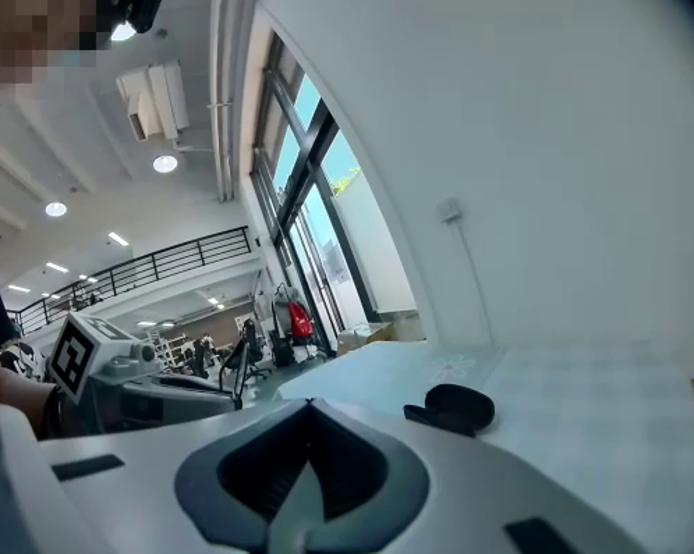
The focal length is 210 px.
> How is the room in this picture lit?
Daylight and ceiling lights
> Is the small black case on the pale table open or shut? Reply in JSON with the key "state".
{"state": "open"}
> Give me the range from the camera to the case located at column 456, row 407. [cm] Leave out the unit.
36
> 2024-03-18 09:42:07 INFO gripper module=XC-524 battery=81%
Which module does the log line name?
The log line names module XC-524.
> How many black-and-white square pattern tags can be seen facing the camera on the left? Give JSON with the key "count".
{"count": 1}
